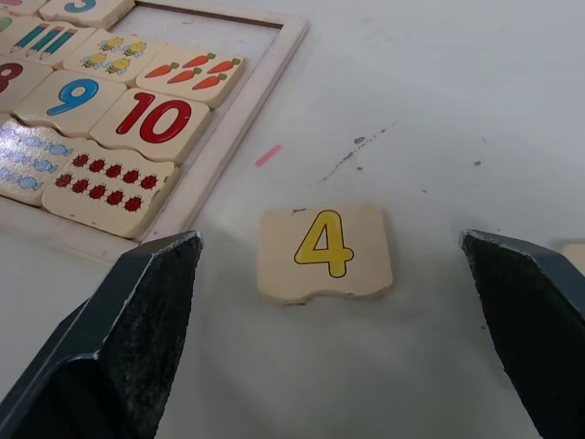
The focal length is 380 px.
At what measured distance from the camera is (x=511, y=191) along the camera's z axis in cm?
11.5

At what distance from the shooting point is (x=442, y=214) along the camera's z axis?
0.367 ft

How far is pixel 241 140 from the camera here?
0.132m

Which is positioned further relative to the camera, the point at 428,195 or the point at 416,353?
the point at 428,195

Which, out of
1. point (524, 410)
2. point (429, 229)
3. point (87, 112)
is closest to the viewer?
point (524, 410)

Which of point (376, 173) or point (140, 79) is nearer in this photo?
point (376, 173)

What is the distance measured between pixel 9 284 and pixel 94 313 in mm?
67

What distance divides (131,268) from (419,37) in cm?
14.9

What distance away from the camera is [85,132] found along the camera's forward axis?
0.132 meters

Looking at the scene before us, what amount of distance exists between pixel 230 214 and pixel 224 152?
0.92 inches

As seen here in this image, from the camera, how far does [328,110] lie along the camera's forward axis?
138 millimetres

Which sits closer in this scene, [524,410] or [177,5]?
[524,410]

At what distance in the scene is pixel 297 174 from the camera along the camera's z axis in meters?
0.124

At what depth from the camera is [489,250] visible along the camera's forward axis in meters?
0.088

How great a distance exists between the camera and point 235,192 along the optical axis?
0.121 metres

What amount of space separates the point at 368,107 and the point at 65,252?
0.362 feet

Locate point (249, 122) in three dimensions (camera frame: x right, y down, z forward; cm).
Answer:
(-1.5, -3.5, 13.5)

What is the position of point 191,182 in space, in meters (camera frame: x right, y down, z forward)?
(-0.032, -0.012, 0.120)

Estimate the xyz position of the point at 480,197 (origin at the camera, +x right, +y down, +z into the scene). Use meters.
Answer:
(0.057, -0.007, 0.115)

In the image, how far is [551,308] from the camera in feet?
0.218

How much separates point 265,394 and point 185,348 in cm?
2.3

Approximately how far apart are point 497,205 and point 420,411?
6.4 cm

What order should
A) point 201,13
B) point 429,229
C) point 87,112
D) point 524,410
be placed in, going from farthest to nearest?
point 201,13 > point 87,112 > point 429,229 > point 524,410
